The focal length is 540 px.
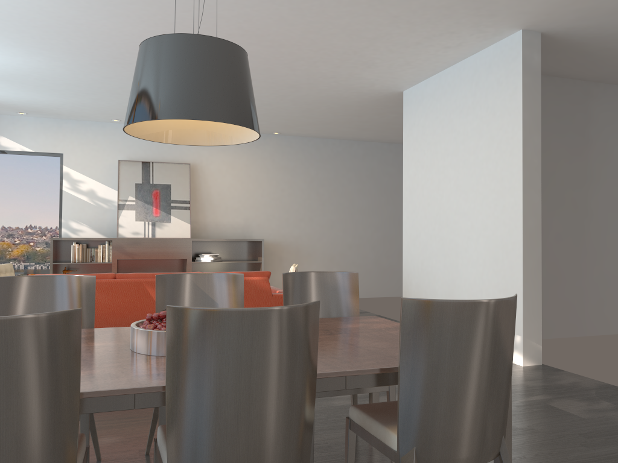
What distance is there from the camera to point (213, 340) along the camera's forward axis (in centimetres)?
149

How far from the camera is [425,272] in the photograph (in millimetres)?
6562

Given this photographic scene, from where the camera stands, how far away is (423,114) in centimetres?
665

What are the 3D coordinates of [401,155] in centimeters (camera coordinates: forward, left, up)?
(1105, -191, 147)

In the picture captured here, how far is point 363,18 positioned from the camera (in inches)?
189

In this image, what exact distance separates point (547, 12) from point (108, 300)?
4.55 meters

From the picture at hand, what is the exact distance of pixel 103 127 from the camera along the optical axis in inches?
361

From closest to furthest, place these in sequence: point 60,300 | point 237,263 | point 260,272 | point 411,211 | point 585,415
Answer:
point 60,300, point 585,415, point 260,272, point 411,211, point 237,263

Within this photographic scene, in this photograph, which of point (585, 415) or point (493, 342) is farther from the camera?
point (585, 415)

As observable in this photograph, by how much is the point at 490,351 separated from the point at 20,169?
29.3 ft

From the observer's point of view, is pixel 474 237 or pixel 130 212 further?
pixel 130 212

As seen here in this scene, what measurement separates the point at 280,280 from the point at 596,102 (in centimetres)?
597

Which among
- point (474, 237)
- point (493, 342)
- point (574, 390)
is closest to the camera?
point (493, 342)

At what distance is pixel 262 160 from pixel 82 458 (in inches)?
337

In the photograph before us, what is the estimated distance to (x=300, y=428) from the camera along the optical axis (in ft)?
5.39

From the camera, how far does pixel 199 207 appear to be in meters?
9.67

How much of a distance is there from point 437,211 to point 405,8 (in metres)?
2.53

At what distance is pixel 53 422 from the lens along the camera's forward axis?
141cm

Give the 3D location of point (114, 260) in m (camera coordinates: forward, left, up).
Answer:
(8.54, 3.10, -0.53)

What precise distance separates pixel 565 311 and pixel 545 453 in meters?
3.96

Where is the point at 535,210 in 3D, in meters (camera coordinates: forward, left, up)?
(5.03, -2.12, 0.16)

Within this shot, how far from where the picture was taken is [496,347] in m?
1.79

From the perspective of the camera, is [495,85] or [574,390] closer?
[574,390]
